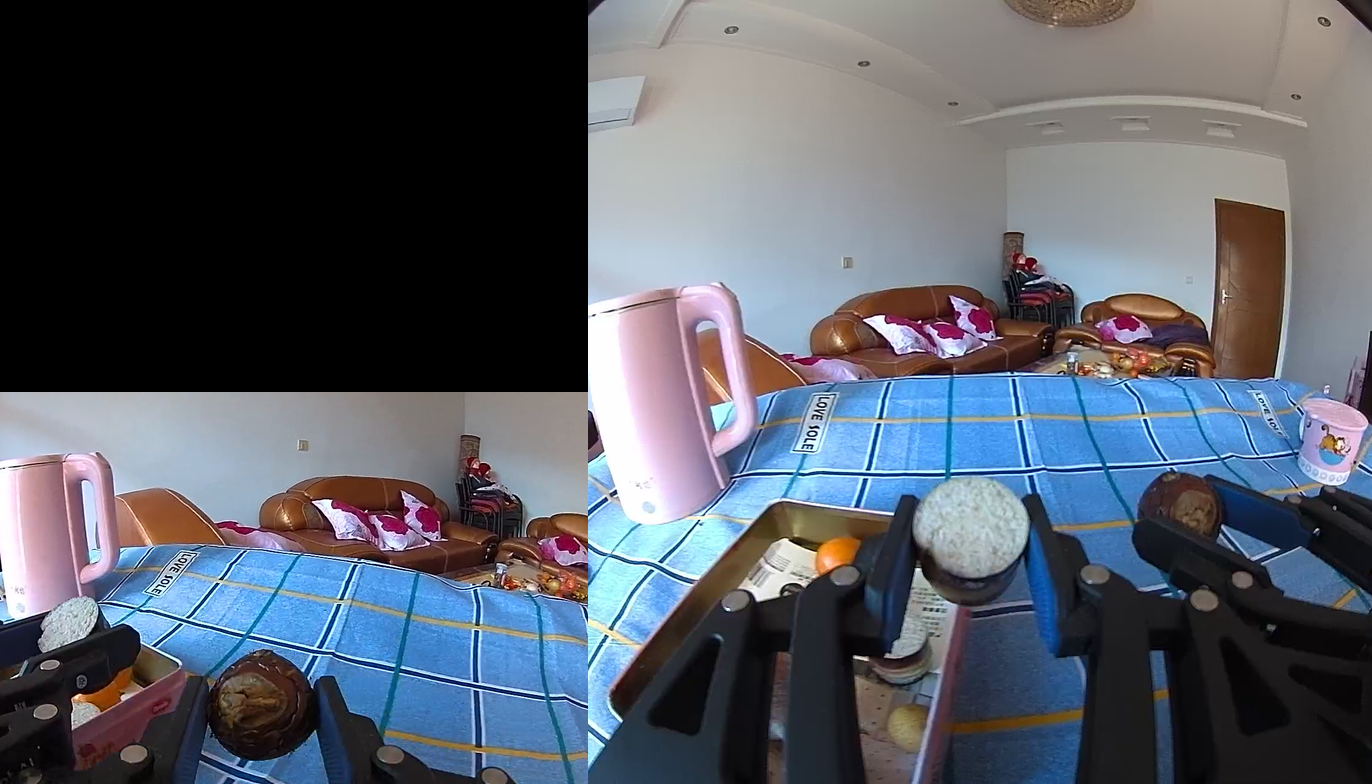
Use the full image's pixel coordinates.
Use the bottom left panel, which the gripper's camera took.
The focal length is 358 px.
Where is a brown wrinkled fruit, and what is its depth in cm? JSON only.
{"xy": [263, 705], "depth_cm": 10.6}
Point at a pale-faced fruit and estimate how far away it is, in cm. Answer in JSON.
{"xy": [68, 624], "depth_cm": 13.6}
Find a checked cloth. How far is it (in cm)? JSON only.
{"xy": [429, 659], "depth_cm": 30.8}
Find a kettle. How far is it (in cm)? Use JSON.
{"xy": [51, 531], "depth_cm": 39.2}
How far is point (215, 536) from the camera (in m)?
1.214
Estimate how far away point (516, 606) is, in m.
0.326
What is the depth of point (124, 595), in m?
0.468
